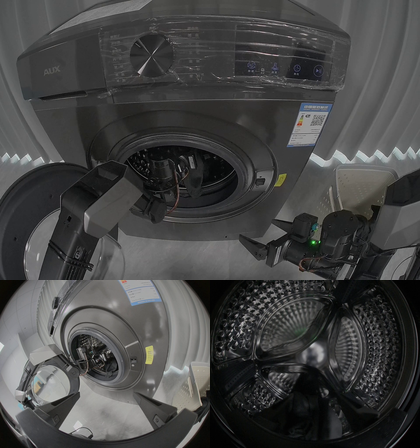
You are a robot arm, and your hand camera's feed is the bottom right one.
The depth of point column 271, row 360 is 18.0 centimetres.
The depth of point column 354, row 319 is 18.3 centimetres.
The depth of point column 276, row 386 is 21.0 centimetres.
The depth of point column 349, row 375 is 25.9 centimetres.
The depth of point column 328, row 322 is 14.1 centimetres.
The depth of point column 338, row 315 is 16.7 centimetres.
